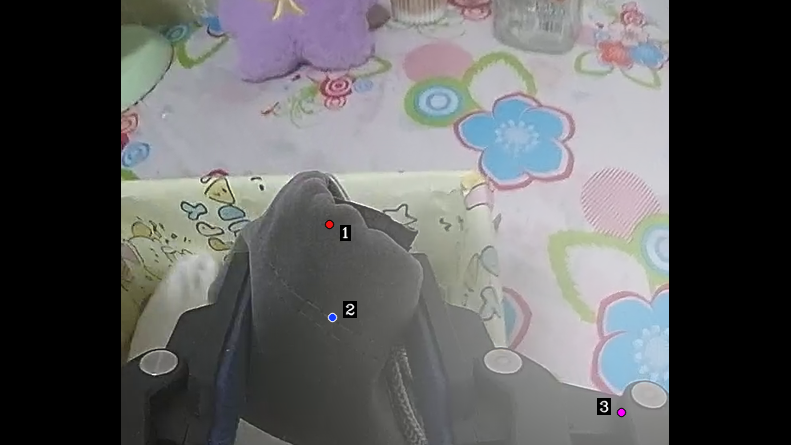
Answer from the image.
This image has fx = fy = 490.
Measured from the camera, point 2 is 91 mm away.
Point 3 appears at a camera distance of 74 mm.
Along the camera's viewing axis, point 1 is 94 mm out.
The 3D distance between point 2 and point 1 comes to 18 mm.
